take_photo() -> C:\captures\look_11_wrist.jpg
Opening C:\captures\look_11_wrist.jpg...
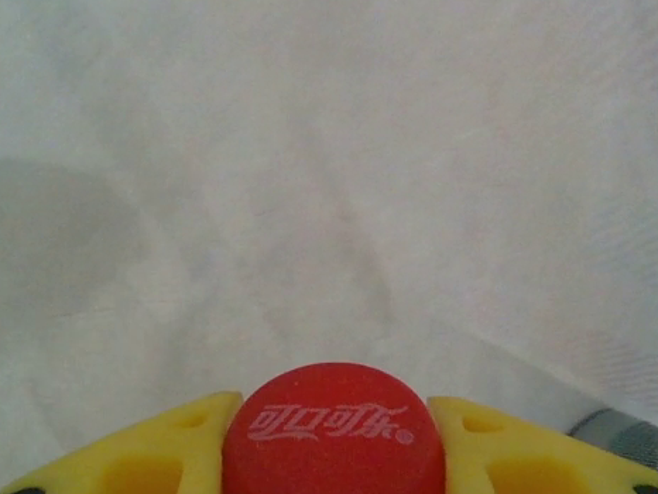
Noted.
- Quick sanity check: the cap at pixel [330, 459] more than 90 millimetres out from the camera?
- Nope
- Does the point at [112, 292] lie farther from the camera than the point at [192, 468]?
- Yep
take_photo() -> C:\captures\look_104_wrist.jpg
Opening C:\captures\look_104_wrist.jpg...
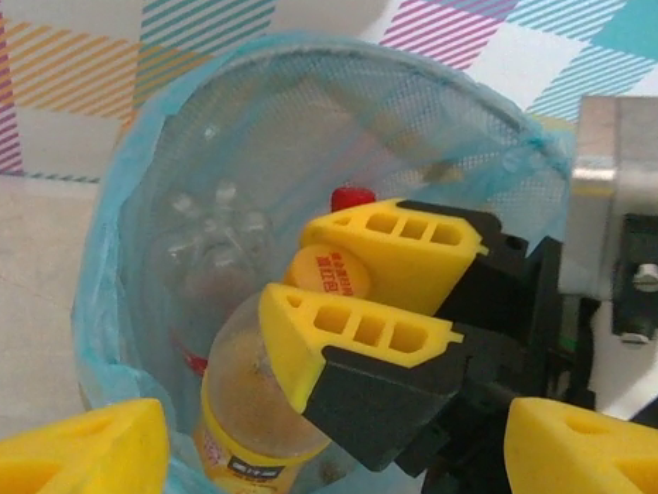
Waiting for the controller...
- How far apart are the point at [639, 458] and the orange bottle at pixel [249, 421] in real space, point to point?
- 178 millimetres
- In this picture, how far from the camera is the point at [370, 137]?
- 342 millimetres
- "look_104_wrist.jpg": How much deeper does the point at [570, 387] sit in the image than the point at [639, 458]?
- 82 millimetres
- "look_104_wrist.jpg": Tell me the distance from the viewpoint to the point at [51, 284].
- 457 millimetres
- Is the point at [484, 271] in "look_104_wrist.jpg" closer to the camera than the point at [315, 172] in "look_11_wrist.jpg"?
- Nope
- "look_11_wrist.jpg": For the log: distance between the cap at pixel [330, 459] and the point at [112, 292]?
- 66 millimetres
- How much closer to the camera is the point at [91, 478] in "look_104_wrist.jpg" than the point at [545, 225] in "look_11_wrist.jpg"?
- 162 millimetres
